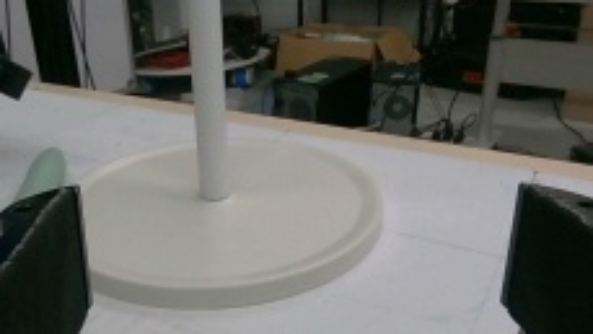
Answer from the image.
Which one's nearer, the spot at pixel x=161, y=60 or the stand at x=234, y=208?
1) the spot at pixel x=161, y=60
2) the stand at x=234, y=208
2)

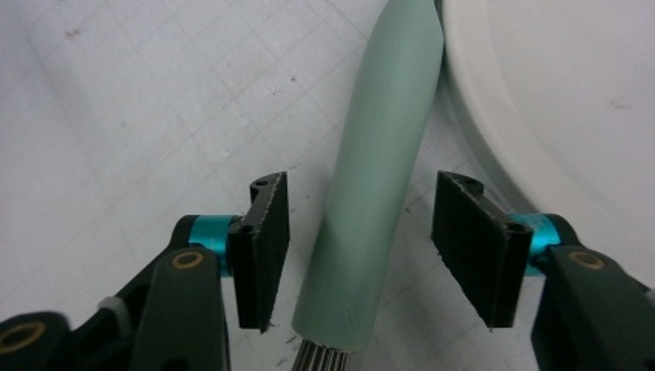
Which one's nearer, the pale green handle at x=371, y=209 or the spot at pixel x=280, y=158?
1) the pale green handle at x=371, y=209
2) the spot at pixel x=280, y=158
1)

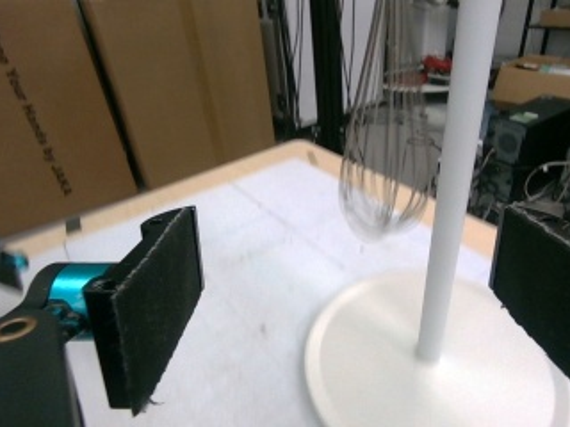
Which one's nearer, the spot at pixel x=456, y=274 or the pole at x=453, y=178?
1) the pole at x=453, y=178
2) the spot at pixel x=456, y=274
1)

